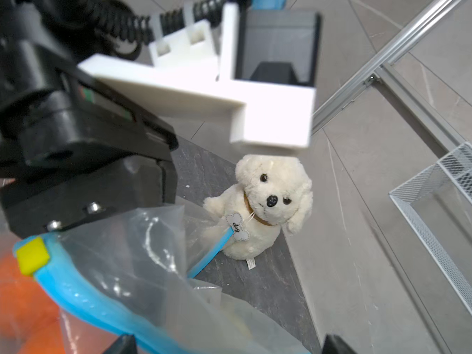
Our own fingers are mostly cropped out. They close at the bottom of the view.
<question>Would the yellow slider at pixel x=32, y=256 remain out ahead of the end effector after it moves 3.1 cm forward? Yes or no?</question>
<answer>no</answer>
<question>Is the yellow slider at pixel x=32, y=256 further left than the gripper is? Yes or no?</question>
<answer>yes</answer>
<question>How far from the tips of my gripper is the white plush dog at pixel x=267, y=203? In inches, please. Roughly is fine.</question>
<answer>11</answer>
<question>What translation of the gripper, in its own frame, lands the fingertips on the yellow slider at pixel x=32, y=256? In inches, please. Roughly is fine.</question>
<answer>left by 3 / up by 1 / forward by 1</answer>
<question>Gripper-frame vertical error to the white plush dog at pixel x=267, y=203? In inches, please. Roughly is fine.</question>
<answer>down by 3</answer>
